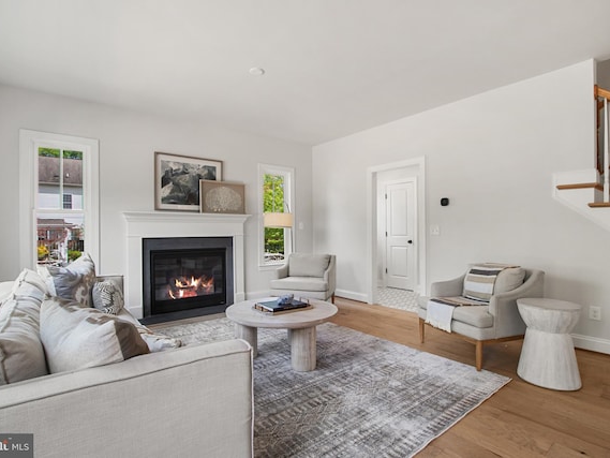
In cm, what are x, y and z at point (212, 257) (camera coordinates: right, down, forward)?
(-135, 42, 462)

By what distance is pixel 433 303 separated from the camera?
115 inches

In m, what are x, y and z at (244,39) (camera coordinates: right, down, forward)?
(-0.48, -1.52, 2.54)

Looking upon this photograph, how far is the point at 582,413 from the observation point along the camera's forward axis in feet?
6.36

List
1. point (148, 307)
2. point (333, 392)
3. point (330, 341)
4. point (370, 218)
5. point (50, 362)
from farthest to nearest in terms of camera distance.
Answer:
1. point (370, 218)
2. point (148, 307)
3. point (330, 341)
4. point (333, 392)
5. point (50, 362)

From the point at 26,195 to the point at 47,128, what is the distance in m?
0.78

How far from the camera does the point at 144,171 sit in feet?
13.4

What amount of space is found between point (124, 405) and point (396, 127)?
4.45 metres

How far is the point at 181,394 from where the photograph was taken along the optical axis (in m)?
1.01

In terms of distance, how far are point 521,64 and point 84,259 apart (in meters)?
4.24

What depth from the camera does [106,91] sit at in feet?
11.3

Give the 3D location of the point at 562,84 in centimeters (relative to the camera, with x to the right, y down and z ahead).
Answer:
(246, -138, 305)

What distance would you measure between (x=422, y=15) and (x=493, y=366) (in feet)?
9.07

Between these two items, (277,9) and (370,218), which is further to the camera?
(370,218)

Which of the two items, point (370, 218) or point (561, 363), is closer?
point (561, 363)

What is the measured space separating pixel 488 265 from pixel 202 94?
356 cm

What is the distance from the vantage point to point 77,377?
900 millimetres

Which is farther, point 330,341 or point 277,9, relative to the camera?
point 330,341

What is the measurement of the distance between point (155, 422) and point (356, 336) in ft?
8.64

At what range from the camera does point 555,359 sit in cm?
225

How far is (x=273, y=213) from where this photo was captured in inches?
184

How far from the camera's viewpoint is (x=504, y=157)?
3442 mm

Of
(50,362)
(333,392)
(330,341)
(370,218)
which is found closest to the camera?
(50,362)
